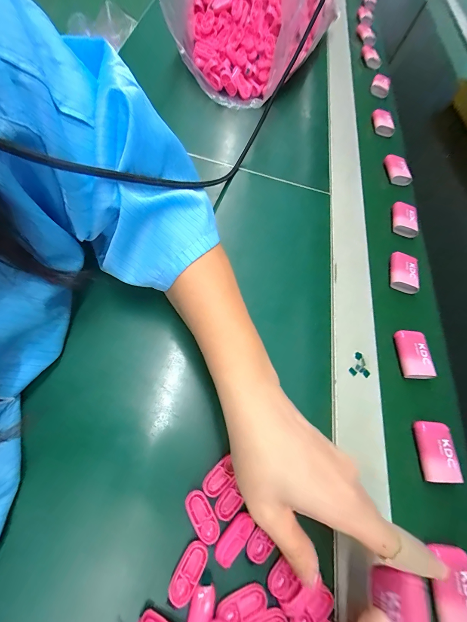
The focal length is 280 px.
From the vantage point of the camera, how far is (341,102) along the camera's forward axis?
543 millimetres

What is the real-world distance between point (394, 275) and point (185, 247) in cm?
26.2

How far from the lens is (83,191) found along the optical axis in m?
0.186

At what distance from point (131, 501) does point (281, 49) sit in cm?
63.1

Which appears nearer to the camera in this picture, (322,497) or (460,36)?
(322,497)

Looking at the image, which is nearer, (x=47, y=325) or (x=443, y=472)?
(x=47, y=325)

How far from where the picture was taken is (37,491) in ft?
0.820

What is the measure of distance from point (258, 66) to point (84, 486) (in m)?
0.601

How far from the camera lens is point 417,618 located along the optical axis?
151mm

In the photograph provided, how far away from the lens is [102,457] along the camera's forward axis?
0.942 ft

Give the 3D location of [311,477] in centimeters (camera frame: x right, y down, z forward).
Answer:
(4.5, 9.6, 16.2)

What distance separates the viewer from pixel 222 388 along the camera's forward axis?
0.187 meters

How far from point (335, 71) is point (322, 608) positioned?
817 mm

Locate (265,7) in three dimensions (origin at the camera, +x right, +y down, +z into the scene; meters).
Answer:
(0.048, -0.461, 0.425)

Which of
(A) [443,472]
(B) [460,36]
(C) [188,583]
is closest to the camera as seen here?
(C) [188,583]

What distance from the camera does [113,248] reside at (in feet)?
0.705

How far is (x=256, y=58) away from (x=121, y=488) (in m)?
0.604

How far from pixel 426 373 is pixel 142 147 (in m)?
0.334

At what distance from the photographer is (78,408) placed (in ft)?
0.935

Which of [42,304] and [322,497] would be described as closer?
[322,497]

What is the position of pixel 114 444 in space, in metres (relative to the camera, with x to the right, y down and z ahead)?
(-0.125, 0.140, 0.294)

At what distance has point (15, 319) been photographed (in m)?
0.185

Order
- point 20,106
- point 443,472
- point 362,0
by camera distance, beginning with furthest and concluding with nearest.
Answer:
point 362,0
point 443,472
point 20,106
